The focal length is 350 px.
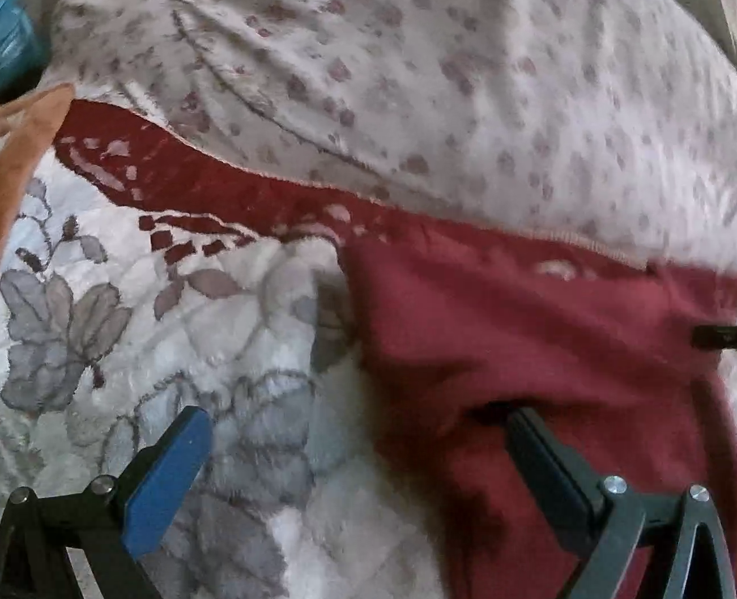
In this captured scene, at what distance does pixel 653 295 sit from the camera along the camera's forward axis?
25.5cm

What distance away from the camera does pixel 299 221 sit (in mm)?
316

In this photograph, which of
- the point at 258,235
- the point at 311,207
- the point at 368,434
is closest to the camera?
the point at 368,434

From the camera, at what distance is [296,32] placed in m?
0.333

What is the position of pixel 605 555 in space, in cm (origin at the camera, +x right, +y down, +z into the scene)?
(4.5, 4.8, 4.1)

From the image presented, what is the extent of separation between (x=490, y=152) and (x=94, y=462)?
1.527 ft

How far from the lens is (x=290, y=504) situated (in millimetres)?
133

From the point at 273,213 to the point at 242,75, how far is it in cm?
18.8

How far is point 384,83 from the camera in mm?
350

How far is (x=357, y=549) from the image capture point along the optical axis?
0.127m

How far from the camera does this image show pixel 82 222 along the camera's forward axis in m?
0.212

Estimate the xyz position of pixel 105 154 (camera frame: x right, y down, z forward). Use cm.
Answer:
(-25.2, -14.2, 24.4)

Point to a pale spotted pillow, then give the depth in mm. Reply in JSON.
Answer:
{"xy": [420, 69], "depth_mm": 348}

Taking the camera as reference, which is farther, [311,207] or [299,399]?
[311,207]

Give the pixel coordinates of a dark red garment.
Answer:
[533,336]

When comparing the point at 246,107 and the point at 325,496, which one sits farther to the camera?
the point at 246,107

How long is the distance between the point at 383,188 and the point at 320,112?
11.6 centimetres

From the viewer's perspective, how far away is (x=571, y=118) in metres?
0.363
